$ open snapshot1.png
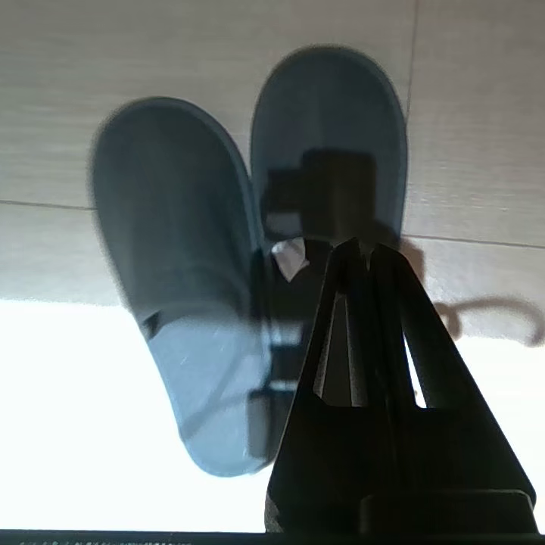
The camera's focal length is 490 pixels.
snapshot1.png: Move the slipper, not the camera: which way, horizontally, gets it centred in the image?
Right.

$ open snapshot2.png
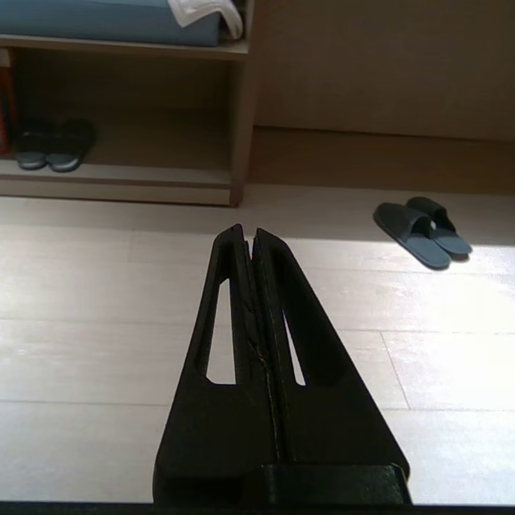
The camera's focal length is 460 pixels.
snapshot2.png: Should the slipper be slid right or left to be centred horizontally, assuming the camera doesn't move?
Left.

